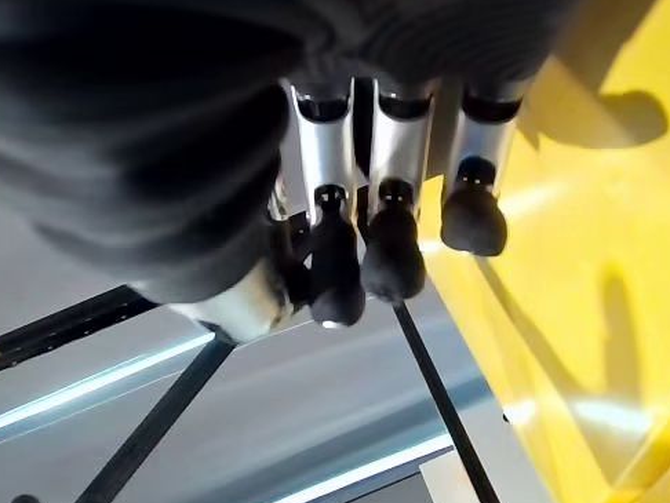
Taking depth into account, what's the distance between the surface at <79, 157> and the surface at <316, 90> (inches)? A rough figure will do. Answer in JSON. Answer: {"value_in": 2}
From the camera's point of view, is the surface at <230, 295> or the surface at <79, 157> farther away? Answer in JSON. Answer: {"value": "surface at <230, 295>"}
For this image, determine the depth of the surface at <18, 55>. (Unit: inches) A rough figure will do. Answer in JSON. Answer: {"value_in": 2}
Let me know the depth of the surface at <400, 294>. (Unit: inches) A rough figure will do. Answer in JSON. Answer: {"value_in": 4}
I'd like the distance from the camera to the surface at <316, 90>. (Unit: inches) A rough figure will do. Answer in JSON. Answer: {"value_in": 4}
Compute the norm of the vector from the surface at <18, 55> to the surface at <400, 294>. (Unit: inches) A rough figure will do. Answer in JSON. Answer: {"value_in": 3}
